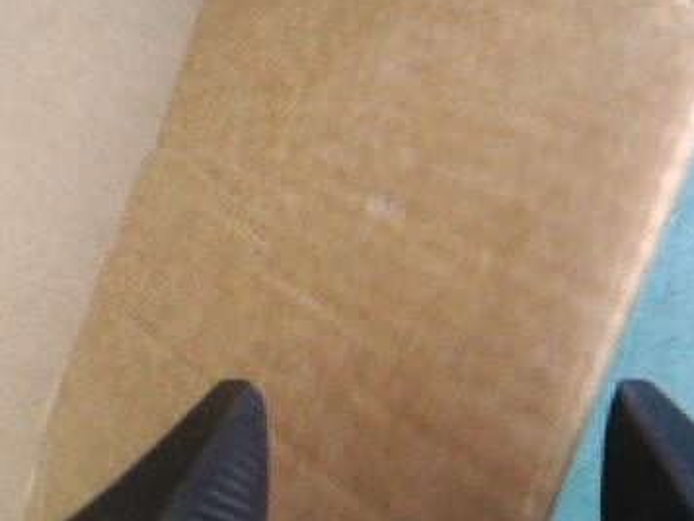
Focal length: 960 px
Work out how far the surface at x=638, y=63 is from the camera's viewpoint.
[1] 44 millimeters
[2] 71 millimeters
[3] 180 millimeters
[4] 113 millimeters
[4] 113 millimeters
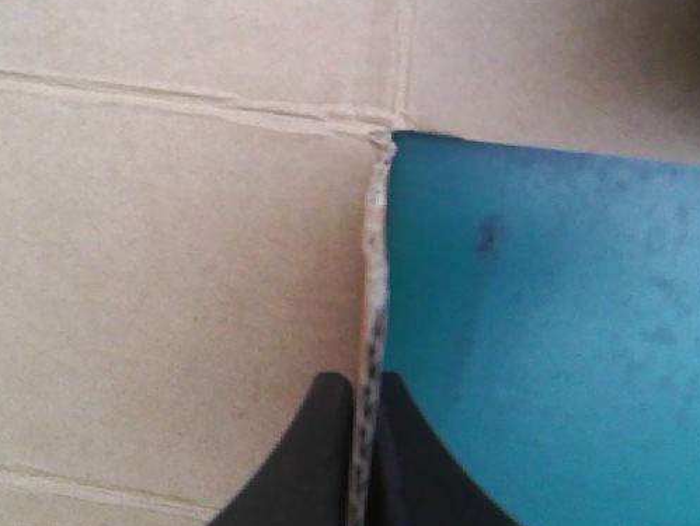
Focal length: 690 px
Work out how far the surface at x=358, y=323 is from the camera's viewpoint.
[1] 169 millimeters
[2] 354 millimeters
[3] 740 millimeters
[1] 169 millimeters
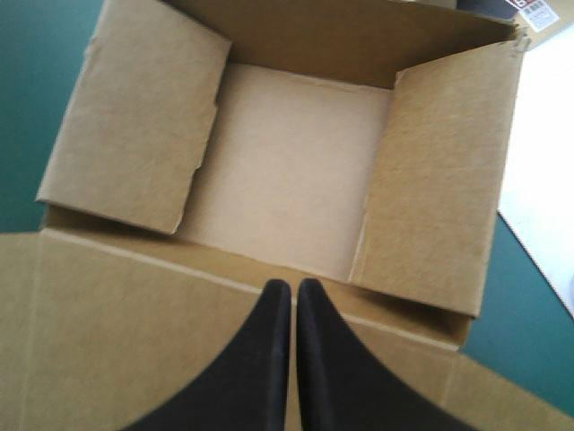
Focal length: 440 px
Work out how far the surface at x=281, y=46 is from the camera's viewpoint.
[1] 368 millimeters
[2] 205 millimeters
[1] 368 millimeters
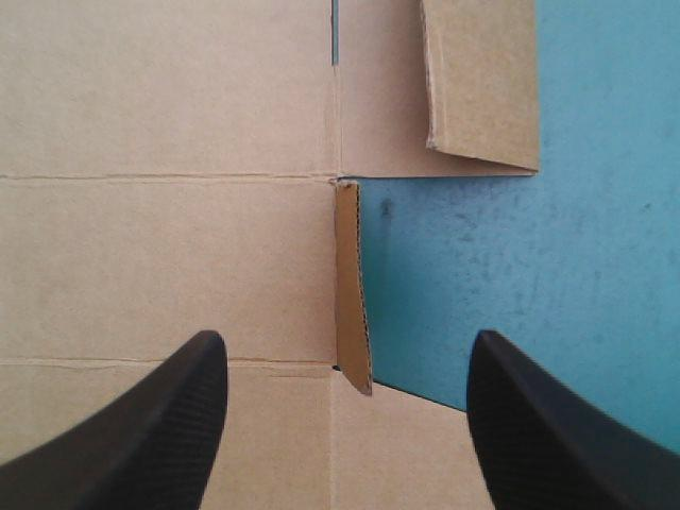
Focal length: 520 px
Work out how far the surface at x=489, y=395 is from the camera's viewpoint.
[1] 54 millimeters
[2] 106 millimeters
[2] 106 millimeters
